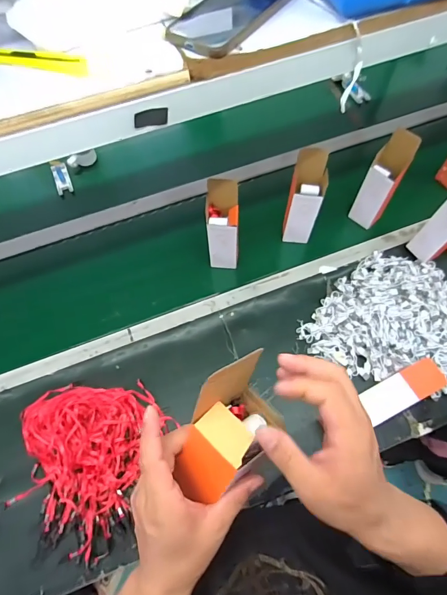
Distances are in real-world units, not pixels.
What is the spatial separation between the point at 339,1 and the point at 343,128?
86.2cm

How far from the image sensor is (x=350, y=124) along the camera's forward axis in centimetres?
117.7

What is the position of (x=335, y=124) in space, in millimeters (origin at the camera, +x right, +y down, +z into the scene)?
(363, -559, 1210)

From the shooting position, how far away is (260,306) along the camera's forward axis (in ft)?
2.850

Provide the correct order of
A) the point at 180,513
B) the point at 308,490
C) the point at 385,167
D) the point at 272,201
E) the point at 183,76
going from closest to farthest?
the point at 308,490
the point at 180,513
the point at 183,76
the point at 385,167
the point at 272,201

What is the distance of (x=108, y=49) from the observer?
40.6cm

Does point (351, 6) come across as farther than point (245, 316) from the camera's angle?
No

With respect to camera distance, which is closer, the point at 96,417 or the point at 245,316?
the point at 96,417

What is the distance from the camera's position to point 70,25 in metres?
0.409

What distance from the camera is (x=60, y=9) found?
40.7cm

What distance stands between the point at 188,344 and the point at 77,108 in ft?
1.785

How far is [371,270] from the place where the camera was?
87.7 cm

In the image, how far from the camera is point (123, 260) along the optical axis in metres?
1.018

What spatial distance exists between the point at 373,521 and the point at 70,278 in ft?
3.074

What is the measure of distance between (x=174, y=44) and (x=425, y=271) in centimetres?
74.5

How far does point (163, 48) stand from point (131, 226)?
621mm

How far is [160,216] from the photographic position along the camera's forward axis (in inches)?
38.28

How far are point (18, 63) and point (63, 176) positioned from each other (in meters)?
0.703

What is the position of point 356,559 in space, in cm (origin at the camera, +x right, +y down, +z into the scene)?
(12.9, 25.5, 34.7)

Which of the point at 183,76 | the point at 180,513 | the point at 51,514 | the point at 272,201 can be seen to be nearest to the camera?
the point at 180,513

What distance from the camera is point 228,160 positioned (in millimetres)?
1266

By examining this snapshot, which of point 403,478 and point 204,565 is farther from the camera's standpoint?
point 403,478

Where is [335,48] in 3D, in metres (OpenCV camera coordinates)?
(0.128, -0.283, 0.429)
